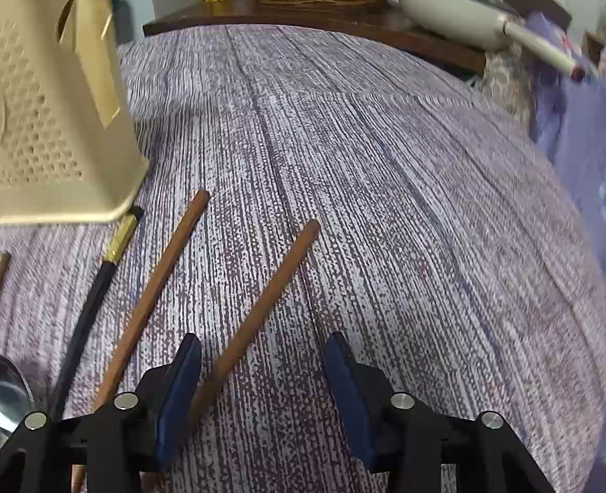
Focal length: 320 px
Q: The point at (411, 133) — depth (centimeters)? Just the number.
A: 23.8
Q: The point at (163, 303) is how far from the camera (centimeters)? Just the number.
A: 13.6
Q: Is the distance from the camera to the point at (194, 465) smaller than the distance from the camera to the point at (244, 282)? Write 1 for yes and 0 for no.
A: 1
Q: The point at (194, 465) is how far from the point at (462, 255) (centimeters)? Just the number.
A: 16.6
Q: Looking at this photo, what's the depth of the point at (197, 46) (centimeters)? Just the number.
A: 37.3
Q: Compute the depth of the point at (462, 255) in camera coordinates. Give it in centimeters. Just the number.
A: 16.5
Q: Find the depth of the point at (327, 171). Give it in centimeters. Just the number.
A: 19.9
